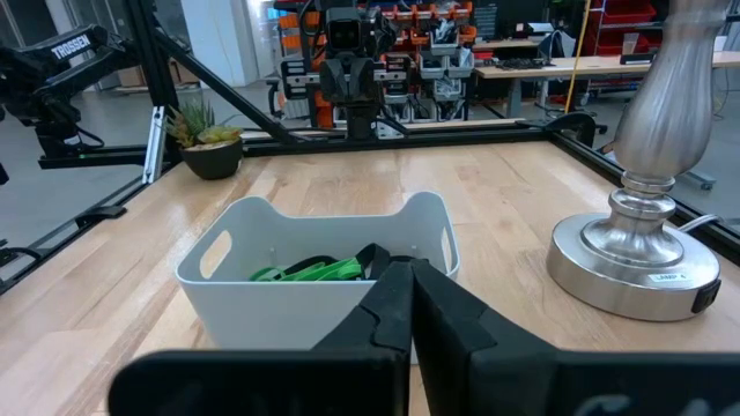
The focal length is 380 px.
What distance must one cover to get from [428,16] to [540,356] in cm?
222.8

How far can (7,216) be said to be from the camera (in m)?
2.519

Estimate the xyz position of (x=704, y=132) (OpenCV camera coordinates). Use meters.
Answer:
(0.239, -0.056, 0.266)

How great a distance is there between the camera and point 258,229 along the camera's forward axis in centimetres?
35.9

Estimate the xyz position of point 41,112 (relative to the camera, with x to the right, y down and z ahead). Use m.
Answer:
(-0.612, -0.181, 0.685)

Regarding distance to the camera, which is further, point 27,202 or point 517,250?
point 27,202

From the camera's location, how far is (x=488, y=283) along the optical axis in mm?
348

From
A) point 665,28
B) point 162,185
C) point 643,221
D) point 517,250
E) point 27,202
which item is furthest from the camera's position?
point 27,202

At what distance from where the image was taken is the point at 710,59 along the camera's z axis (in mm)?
255

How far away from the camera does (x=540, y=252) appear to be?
38.9cm

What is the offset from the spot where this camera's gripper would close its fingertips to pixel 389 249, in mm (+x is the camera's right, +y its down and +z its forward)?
(6, 19, 255)

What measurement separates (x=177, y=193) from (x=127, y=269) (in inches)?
8.14

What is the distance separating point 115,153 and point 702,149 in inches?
35.12

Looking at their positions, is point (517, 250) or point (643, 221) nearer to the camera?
point (643, 221)

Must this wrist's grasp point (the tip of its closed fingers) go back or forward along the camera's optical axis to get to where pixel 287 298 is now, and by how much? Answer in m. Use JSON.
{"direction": "forward", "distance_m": 0.128}

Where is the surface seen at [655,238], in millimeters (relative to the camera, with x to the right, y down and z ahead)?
(236, 24, 309)

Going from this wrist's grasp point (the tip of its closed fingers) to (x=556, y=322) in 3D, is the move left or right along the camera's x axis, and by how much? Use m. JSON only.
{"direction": "right", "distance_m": 0.138}

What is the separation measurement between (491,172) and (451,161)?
7.8 centimetres

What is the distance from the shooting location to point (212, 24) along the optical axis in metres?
4.672

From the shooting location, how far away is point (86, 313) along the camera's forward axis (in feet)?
1.108

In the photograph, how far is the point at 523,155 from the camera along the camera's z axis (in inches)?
25.61

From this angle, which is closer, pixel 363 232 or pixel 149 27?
pixel 363 232

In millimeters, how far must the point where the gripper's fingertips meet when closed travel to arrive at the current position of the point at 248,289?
157

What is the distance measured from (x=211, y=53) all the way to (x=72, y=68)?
15.449 ft

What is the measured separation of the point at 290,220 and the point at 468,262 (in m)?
0.183

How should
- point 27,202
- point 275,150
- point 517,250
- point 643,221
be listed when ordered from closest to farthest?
point 643,221, point 517,250, point 275,150, point 27,202

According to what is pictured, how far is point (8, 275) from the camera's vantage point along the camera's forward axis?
402 mm
